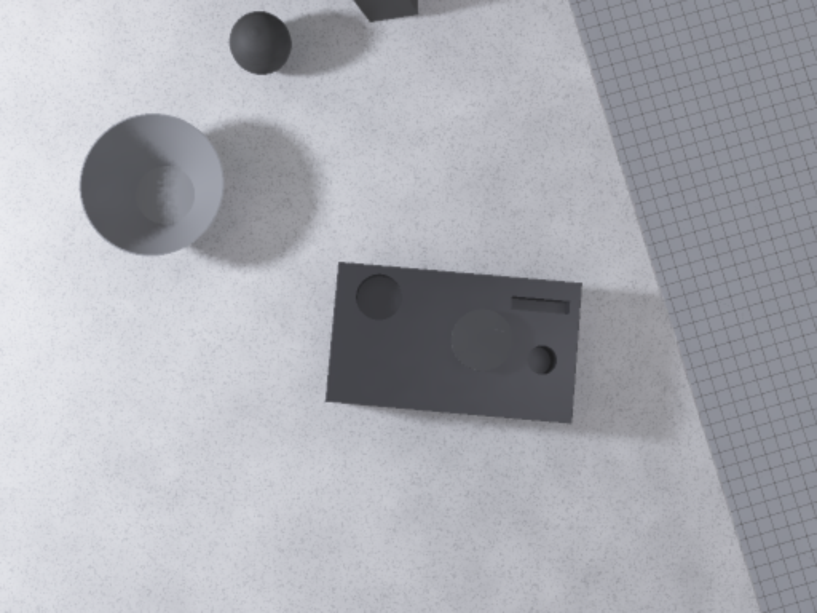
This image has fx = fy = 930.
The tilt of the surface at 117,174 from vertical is 39 degrees.
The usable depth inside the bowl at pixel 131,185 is 4 centimetres.
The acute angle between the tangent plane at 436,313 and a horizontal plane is 0 degrees.
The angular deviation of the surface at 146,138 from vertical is 37 degrees.
